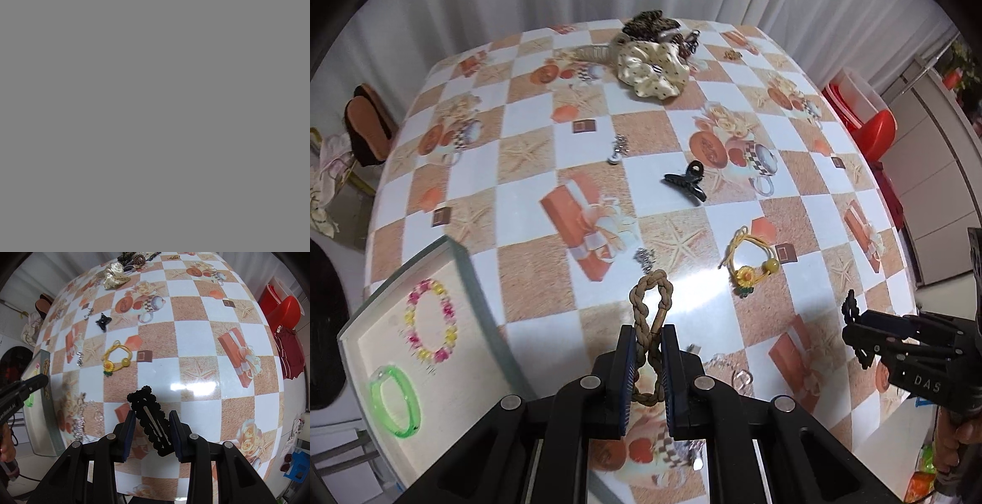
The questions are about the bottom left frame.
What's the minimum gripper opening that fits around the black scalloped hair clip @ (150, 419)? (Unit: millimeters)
Close to 26 millimeters.
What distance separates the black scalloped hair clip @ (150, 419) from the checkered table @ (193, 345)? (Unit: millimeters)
127 millimeters or so.
